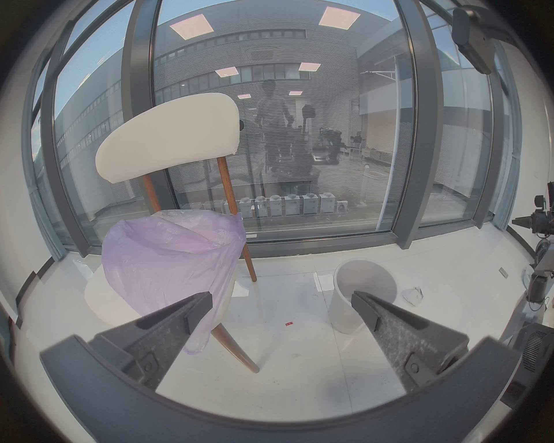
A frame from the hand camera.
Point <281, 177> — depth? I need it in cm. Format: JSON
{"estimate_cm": 73.6}

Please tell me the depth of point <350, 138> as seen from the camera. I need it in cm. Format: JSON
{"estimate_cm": 65.6}

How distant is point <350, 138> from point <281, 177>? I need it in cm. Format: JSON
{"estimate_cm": 41.2}

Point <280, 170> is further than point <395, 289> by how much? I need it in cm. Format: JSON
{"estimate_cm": 34.6}

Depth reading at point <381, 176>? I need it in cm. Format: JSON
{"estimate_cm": 75.1}

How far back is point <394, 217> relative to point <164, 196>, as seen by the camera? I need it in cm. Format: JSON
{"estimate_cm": 20.9}

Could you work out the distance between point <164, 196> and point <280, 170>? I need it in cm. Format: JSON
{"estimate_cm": 61.1}

